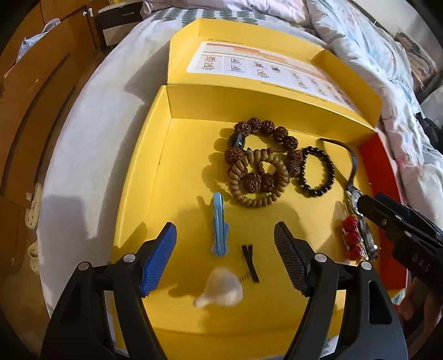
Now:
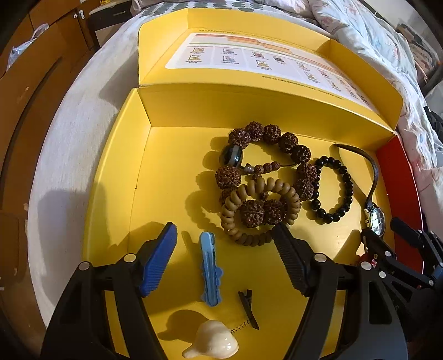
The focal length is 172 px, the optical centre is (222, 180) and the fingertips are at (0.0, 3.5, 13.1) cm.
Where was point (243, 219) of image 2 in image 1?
[245, 185]
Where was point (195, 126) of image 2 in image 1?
[207, 120]
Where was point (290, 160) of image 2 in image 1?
[281, 147]
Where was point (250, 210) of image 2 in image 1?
[250, 178]
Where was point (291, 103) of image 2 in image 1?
[283, 104]
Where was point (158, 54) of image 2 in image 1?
[179, 59]
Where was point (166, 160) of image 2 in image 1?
[184, 143]
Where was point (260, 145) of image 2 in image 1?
[258, 135]
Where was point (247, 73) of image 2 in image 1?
[249, 80]
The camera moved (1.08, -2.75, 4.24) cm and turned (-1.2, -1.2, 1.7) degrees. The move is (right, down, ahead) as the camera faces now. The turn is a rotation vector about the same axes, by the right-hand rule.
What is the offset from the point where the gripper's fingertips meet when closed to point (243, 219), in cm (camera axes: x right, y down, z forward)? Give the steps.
Same point in image 1: (245, 185)
Lens distortion: small
Corrected for the turn = (245, 185) rotated by (1.2, 1.2, -1.7) degrees = (249, 181)
Shift in y = 181 - 219 = -38 px
Pixels from centre = 181 - 180 = 1 px
Depth = (focal length · move down - pixels from centre · move ahead) / shift = (172 · (-2.75) - 1 · 4.24) / (-38) = (-473 - 4.24) / (-38) = -477.24 / (-38) = 12.6 cm
Right of the camera = (x - centre x) · depth / focal length = (243 - 222) · 12.6 / 172 = 1.5 cm
Down from the camera = (y - centre y) · depth / focal length = (219 - 180) · 12.6 / 172 = 2.9 cm
Offset = (right, down, depth) - fingertips = (1.5, 2.9, 12.6) - (0.0, 3.5, 13.1) = (1.5, -0.6, -0.5) cm
Between the fingers? yes
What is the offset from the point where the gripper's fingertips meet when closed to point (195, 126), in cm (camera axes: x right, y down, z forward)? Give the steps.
Same point in image 1: (207, 120)
Lens distortion: small
Corrected for the turn = (207, 120) rotated by (1.2, 1.2, -1.7) degrees = (209, 116)
Shift in x = 209 - 195 = 14 px
Pixels from centre = 209 - 222 = -13 px
Depth = (focal length · move right - pixels from centre · move ahead) / shift = (172 · 1.08 - (-13) · 4.24) / 14 = (185.76 - (-55.12)) / 14 = 240.88 / 14 = 17.2 cm
Right of the camera ≈ -2.9 cm
Down from the camera ≈ -5.6 cm
Offset = (right, down, depth) - fingertips = (-2.9, -5.6, 17.2) - (0.0, 3.5, 13.1) = (-2.9, -9.1, 4.1) cm
Between the fingers? no
